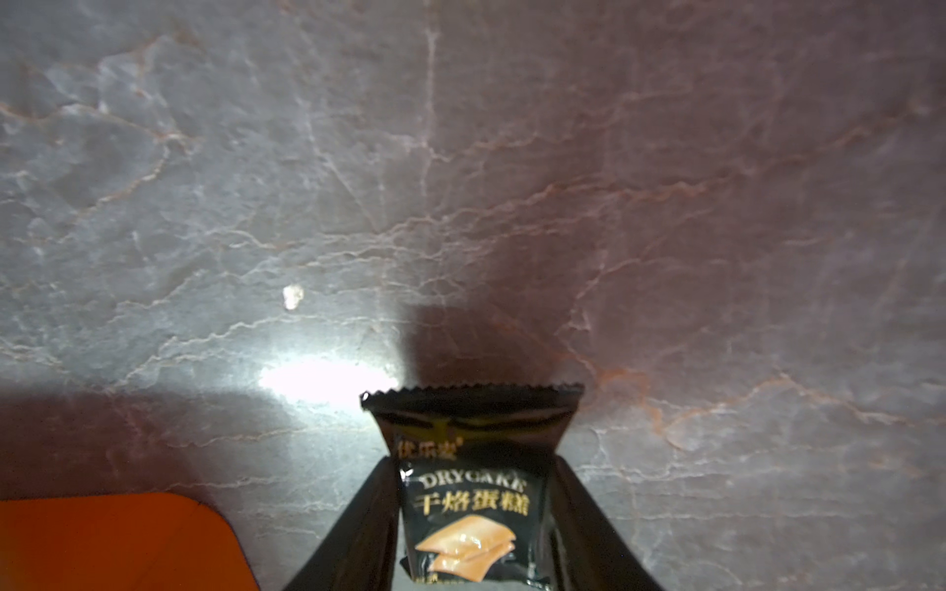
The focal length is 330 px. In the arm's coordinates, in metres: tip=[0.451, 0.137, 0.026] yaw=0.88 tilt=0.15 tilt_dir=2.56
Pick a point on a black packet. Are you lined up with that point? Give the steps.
Black packet: pixel (471, 440)
Spot straight below the gripper: (469, 479)
Gap right in the image ~ 0.001 m
Gap up in the image ~ 0.015 m
Image right, in the arm's axes = (cos(yaw), sin(yaw)) = (cos(0.88), sin(0.88)) = (0.637, 0.771)
Image up, in the arm's axes = (-sin(yaw), cos(yaw)) = (-0.771, 0.637)
Move = gap right * image right + gap up * image up = 0.001 * (0.637, 0.771) + 0.015 * (-0.771, 0.637) = (-0.011, 0.010) m
New position = tip + move = (0.451, 0.137) + (-0.011, 0.010) = (0.440, 0.147) m
Length of the move = sqrt((-0.011)**2 + 0.010**2) = 0.015 m
Lined up (within 0.02 m)? 0.015 < 0.02, so yes
